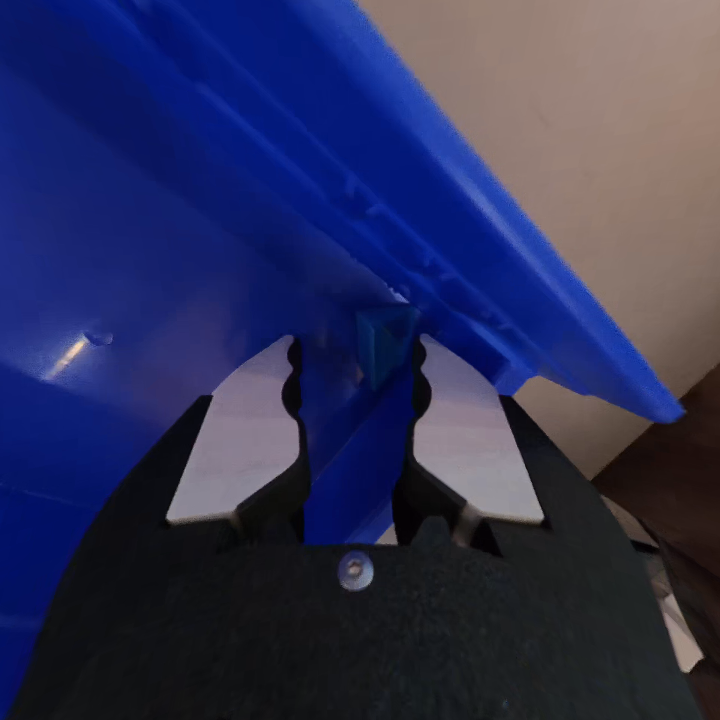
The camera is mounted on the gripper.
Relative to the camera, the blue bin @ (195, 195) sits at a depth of 11.7 cm.
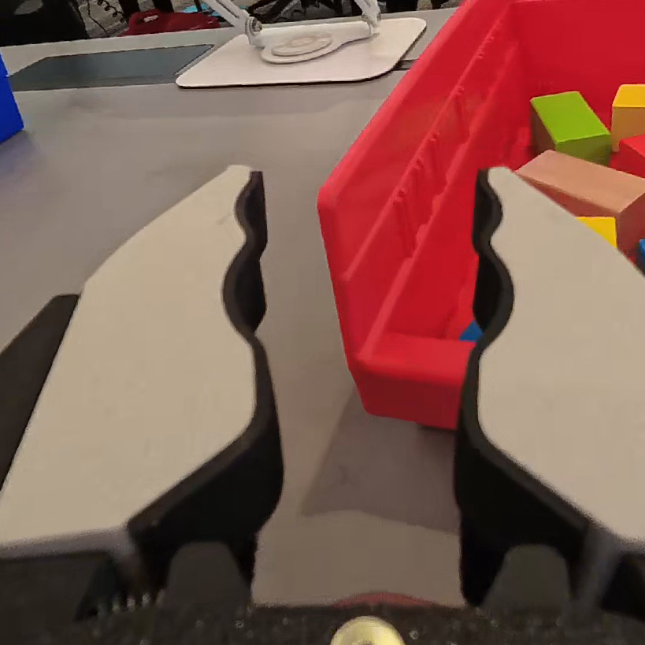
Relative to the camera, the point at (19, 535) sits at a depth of 6.8 cm.
